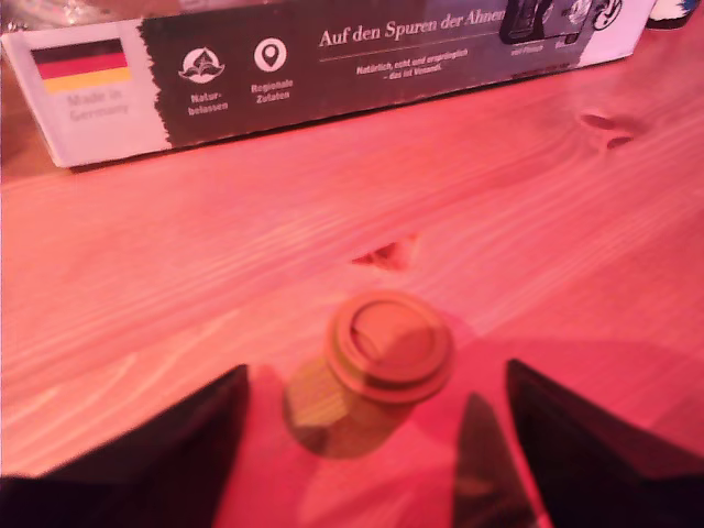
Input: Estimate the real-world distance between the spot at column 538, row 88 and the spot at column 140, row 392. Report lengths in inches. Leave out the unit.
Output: 9.4
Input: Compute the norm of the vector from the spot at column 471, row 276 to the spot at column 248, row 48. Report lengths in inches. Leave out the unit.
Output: 4.6
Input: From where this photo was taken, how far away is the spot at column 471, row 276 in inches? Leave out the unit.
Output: 6.7
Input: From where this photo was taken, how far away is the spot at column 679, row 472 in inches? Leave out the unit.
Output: 2.9
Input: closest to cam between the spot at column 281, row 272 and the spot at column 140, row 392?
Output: spot at column 140, row 392
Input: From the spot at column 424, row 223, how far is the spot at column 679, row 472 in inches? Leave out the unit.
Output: 4.9
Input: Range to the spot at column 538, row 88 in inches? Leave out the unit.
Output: 10.4
